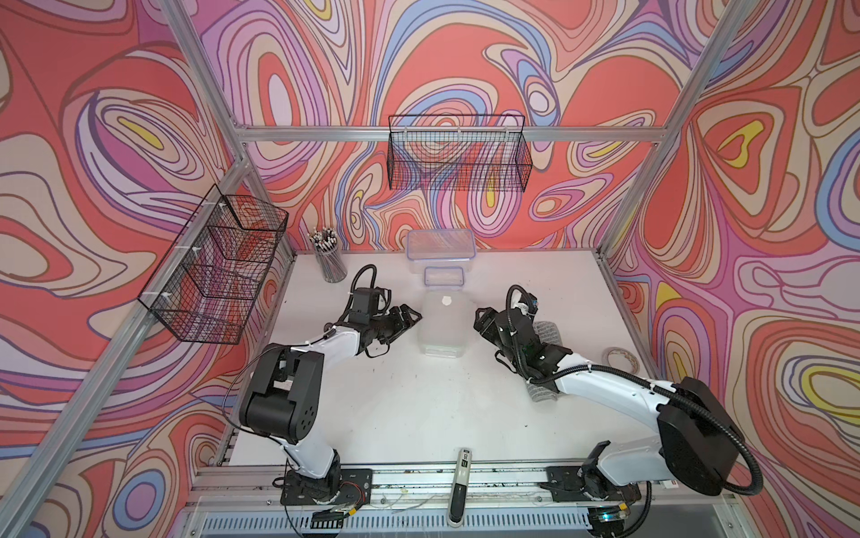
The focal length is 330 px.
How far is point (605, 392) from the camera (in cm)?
51.9
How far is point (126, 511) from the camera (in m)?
0.592
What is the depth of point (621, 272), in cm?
115.4
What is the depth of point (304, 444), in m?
0.540
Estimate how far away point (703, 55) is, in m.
0.774
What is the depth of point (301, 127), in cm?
91.3
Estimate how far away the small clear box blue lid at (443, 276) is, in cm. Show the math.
Actual size ≈ 14.0 cm
Endpoints: (423, 276), (463, 276)
Size in the image = 463 − 423 = 40 px
Depth = focal length × actual size ÷ size in the image = 330 × 14.0 ÷ 40 = 115.5 cm
